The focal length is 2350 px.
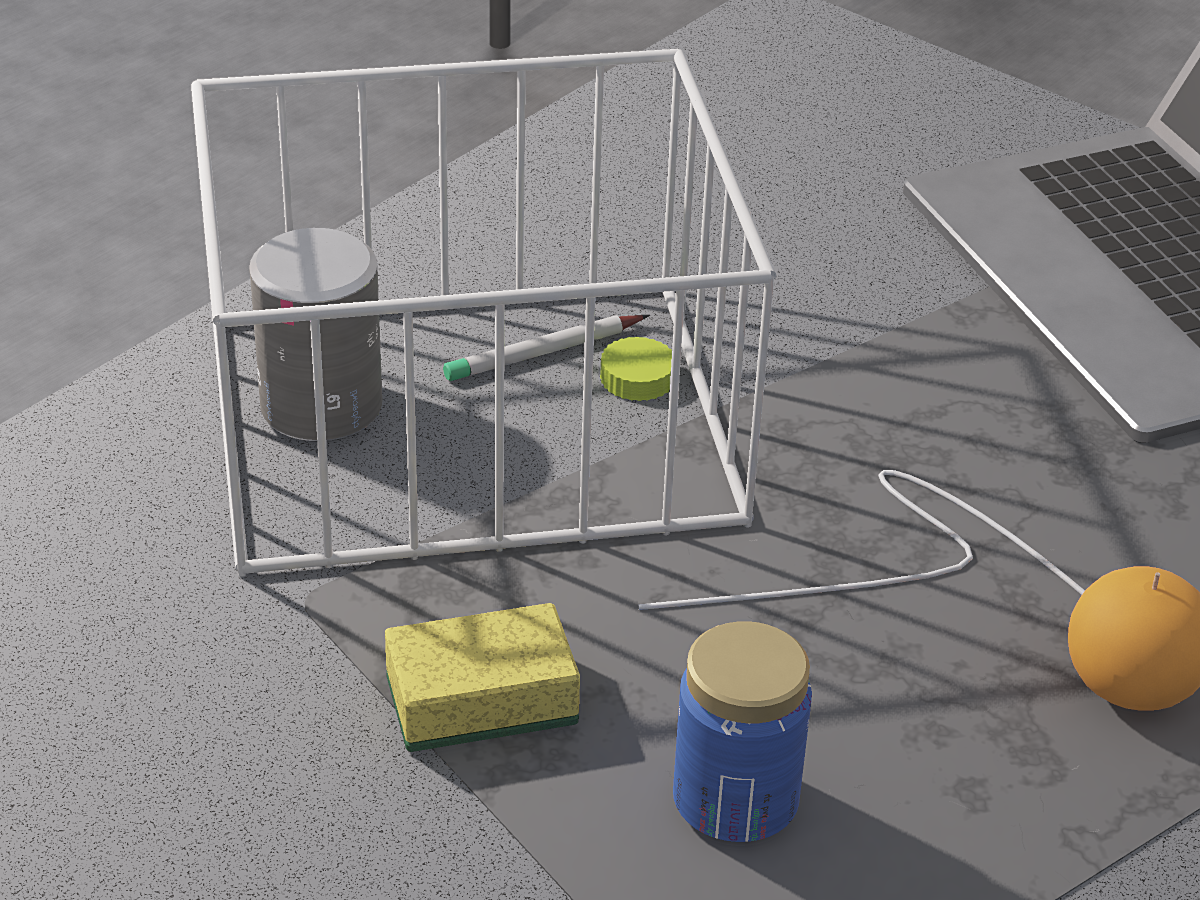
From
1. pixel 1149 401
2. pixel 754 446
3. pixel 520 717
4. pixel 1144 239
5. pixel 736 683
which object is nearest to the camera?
pixel 736 683

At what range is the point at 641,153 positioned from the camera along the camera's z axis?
66.14 inches

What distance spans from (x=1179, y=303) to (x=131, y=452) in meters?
0.675

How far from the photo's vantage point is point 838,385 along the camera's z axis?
1471mm

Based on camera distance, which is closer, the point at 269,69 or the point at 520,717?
the point at 520,717

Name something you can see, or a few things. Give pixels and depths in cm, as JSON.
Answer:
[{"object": "can", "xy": [344, 341], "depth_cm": 136.7}, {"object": "cap", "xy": [636, 368], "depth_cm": 145.5}]

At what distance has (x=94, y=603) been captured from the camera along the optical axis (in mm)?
1299

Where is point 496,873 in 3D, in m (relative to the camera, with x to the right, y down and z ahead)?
(-0.051, 0.208, 1.157)

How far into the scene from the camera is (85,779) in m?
1.197

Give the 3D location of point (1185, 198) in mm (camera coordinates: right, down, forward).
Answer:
(405, -174, 1628)

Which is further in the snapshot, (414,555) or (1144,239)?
(1144,239)

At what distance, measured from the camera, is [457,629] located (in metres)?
1.237

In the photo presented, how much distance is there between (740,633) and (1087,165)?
64.7 centimetres

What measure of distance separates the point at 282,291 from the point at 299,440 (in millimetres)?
110

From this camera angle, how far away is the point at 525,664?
1.219m

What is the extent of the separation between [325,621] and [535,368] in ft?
0.857

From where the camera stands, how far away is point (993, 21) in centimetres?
321.3

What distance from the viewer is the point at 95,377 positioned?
4.783ft
